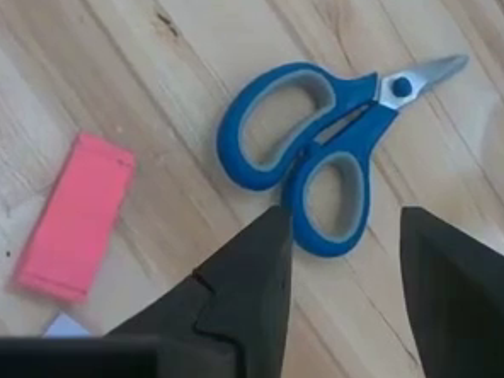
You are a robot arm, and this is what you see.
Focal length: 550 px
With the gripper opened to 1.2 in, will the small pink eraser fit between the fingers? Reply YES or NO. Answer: YES
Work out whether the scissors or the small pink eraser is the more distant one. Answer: The scissors lies farther out.
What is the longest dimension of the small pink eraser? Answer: Estimated 1.8 in.
